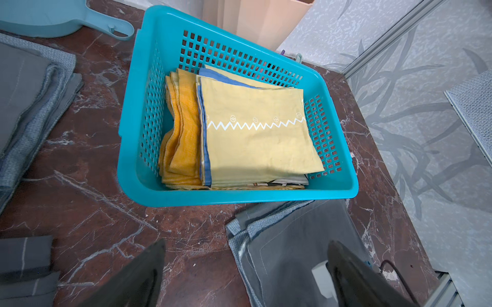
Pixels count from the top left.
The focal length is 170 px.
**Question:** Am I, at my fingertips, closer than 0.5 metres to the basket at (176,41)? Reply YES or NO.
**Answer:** YES.

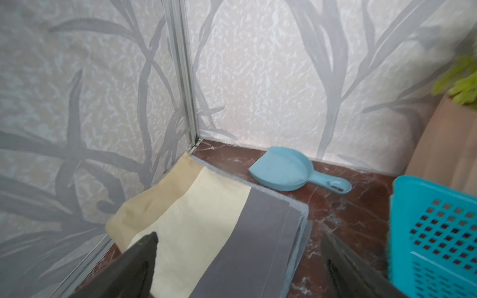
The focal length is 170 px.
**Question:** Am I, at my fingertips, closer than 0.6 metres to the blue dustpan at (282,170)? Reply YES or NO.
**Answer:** YES.

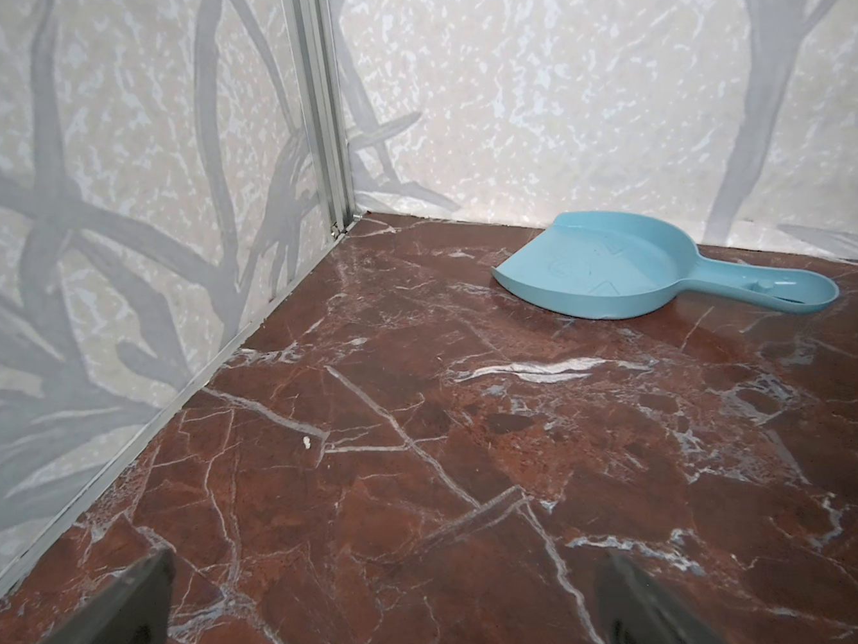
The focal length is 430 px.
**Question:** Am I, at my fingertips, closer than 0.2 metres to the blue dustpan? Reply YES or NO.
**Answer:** NO.

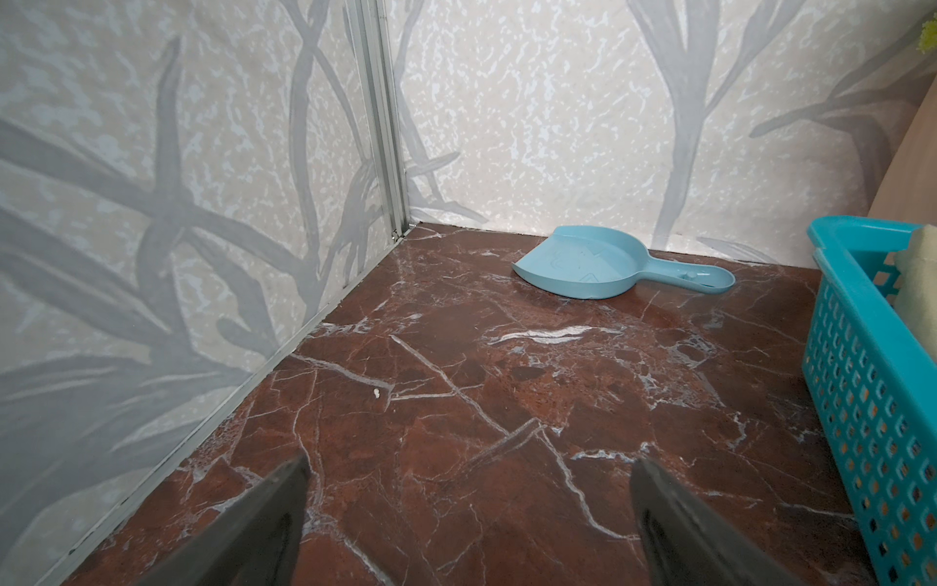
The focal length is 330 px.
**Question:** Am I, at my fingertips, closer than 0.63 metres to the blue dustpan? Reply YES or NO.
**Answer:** YES.

